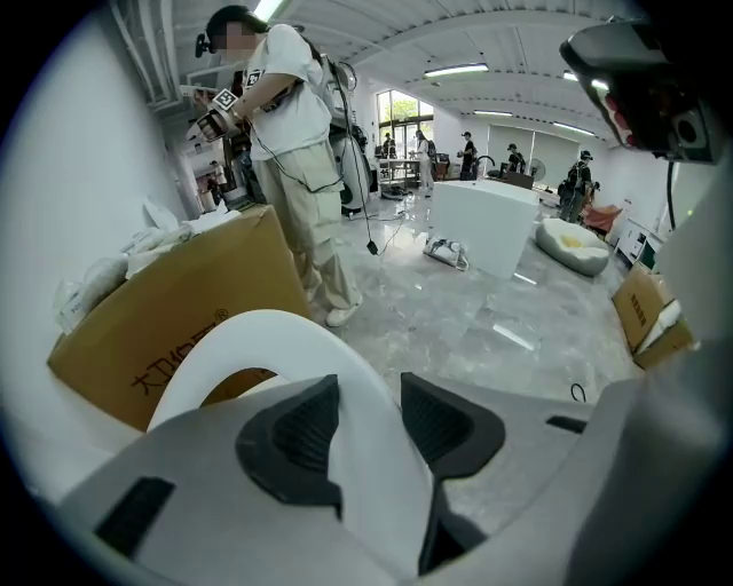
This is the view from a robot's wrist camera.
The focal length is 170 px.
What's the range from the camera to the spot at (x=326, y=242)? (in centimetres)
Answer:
The spot at (x=326, y=242) sits about 68.1 cm away.
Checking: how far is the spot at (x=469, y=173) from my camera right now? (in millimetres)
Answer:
About 1430 mm from the camera.
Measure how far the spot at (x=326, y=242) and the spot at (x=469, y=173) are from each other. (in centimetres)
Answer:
Straight line: 175.1 cm.
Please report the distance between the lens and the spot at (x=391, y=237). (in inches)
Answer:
About 69.5 in from the camera.
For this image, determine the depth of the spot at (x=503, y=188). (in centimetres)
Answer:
About 116.4 cm from the camera.
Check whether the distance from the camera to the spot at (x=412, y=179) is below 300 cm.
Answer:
No.
